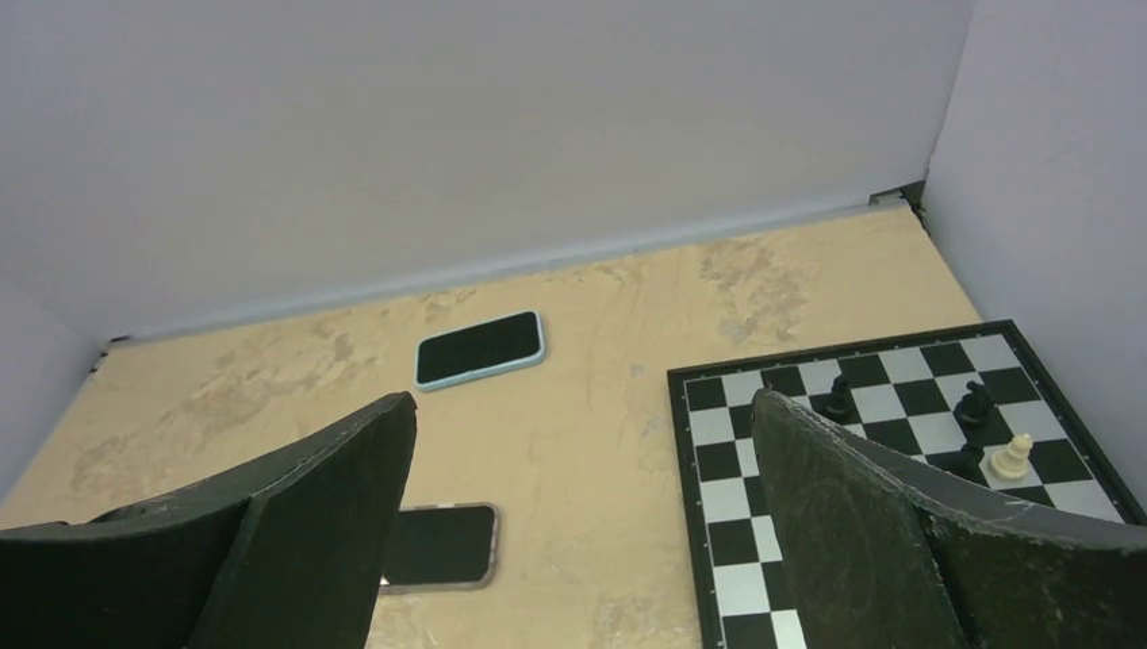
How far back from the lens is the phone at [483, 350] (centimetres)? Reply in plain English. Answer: The estimated depth of the phone at [483, 350] from the camera is 67 cm.
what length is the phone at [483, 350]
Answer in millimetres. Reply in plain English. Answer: The longest side of the phone at [483, 350] is approximately 151 mm.
